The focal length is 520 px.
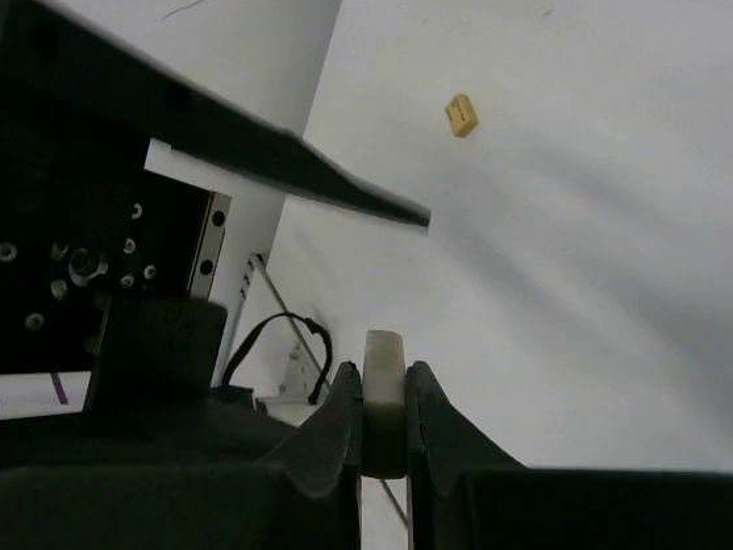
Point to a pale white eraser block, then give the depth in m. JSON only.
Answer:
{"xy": [386, 398], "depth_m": 0.122}

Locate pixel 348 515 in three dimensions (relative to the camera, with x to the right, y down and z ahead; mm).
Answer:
(-3, 36, 77)

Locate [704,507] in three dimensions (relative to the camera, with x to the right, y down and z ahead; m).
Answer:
(0.021, 0.015, 0.031)

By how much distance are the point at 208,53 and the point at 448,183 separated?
43.4cm

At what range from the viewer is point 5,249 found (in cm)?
15.8

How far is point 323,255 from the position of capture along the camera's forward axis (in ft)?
2.27

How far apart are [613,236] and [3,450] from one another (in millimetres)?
341

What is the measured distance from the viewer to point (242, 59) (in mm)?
748

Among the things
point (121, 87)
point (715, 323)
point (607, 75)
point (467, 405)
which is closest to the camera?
point (121, 87)

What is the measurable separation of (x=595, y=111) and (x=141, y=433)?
0.35m

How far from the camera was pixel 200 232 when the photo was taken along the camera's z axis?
0.677 ft

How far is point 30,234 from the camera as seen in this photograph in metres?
0.15

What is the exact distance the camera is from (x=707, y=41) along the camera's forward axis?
29.9cm

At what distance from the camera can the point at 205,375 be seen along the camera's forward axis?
0.21 meters

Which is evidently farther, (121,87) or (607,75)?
(607,75)

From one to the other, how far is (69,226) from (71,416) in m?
0.06

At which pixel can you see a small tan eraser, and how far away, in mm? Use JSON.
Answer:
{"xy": [462, 115], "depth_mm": 460}

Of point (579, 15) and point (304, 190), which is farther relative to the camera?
point (579, 15)

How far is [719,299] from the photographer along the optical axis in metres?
0.28
